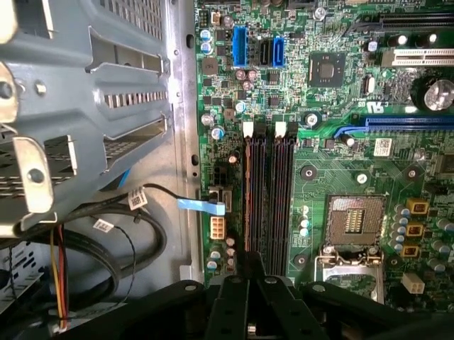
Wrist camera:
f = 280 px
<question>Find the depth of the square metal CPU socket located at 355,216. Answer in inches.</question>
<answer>~8.5in</answer>
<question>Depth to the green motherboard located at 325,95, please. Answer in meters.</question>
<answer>~0.192m</answer>
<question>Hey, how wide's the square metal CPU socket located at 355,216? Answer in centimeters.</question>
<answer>~4.3cm</answer>
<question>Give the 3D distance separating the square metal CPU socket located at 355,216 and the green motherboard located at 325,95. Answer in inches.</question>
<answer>~3.8in</answer>
